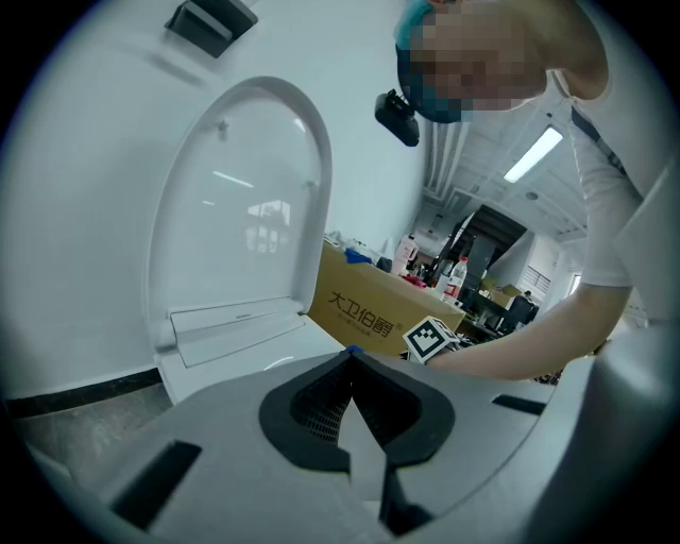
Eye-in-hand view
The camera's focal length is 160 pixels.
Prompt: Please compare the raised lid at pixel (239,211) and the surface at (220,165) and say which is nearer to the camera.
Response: The surface at (220,165) is in front.

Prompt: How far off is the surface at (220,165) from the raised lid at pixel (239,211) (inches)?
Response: Straight line: 3.6 inches.

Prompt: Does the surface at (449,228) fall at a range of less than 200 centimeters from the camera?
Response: no

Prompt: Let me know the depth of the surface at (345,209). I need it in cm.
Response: About 95.3 centimeters from the camera.

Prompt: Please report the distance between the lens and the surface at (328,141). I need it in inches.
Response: The camera is 13.8 inches from the surface at (328,141).

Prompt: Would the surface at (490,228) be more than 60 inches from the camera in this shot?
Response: yes

